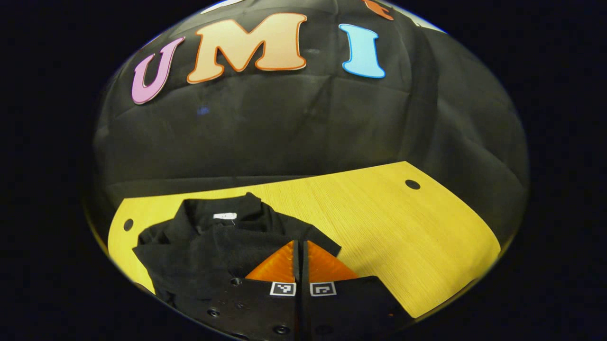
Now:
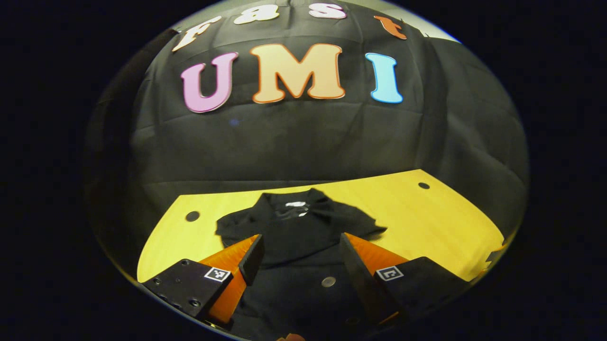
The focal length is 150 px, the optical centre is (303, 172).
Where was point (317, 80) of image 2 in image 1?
[268, 50]
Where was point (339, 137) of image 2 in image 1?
[296, 119]
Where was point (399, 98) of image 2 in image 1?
[380, 73]
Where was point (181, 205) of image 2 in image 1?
[123, 211]
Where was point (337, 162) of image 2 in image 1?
[294, 153]
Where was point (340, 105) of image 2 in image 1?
[299, 78]
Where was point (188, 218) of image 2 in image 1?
[125, 226]
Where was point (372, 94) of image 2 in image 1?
[345, 65]
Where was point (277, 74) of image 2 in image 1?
[218, 48]
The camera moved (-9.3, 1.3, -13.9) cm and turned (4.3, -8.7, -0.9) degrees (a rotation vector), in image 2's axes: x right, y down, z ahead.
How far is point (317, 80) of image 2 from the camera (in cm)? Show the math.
In image 1: (268, 50)
Lens distortion: too large to triangulate
Depth ≈ 44.3 cm
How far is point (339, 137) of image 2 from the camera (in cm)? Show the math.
In image 1: (296, 119)
Lens distortion: too large to triangulate
Depth ≈ 55.2 cm
